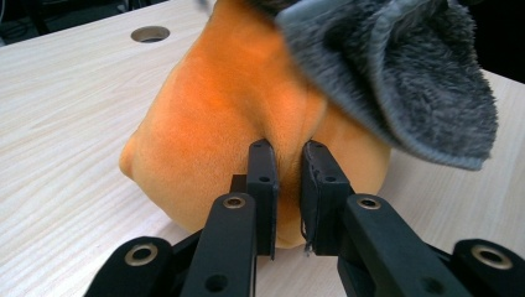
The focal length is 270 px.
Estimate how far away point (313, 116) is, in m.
0.097
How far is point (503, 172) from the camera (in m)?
0.225
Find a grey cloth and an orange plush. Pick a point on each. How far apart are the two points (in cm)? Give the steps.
Grey cloth: pixel (383, 52), depth ≈ 9.8 cm
Orange plush: pixel (238, 97), depth ≈ 9.9 cm
Offset across the image ≈ 5.6 cm
Depth offset = 9.9 - 9.8 = 0.1 cm
Distance = sqrt(offset across the image^2 + depth offset^2) = sqrt(5.6^2 + 0.1^2) = 5.6 cm
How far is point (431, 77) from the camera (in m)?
0.127
